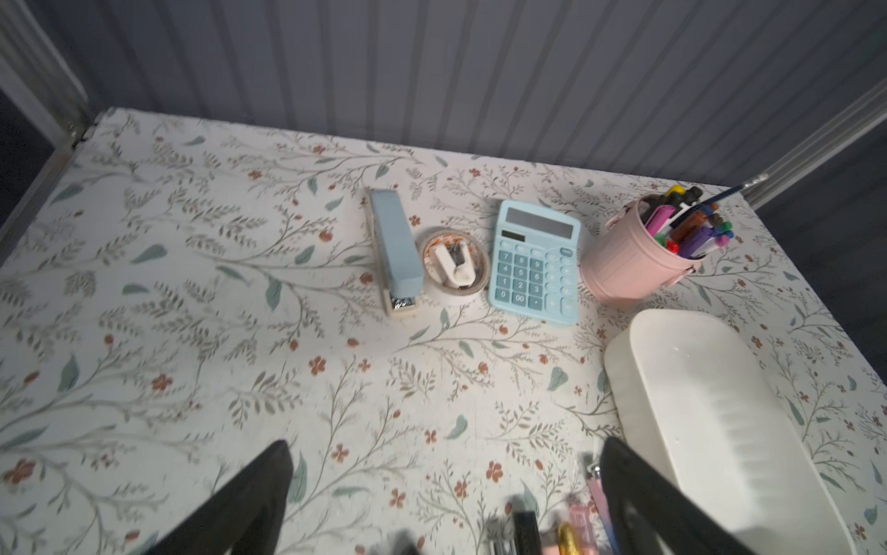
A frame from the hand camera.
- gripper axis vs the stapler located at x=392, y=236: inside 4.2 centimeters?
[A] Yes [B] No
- B
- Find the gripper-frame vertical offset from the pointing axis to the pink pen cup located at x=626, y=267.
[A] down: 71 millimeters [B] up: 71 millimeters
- A
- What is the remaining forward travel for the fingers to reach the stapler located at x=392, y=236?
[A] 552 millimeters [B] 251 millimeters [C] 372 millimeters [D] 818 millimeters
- B
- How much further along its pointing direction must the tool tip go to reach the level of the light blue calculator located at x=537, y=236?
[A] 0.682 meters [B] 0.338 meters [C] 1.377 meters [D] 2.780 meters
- B
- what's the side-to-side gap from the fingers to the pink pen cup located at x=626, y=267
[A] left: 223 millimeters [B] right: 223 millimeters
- B
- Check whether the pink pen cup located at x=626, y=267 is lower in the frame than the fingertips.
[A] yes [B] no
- B
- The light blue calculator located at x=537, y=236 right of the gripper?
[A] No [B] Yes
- B
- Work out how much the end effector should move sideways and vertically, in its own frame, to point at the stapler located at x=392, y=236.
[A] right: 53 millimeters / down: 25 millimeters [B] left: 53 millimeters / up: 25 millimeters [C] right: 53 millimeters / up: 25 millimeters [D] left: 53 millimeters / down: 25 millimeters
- D
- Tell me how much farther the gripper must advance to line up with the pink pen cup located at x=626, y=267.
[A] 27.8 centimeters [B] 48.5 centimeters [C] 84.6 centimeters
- A
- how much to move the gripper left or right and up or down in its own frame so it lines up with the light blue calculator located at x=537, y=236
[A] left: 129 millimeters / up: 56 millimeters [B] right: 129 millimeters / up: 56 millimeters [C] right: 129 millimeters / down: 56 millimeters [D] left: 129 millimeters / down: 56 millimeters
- C
